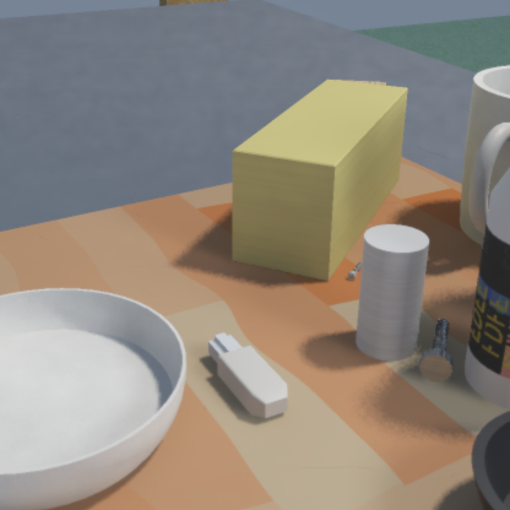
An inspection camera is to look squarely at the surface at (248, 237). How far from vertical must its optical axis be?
90 degrees
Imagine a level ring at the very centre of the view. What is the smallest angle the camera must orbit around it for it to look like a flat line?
27 degrees
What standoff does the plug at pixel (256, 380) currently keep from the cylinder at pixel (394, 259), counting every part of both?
5.2 centimetres
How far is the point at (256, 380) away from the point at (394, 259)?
8.0 centimetres
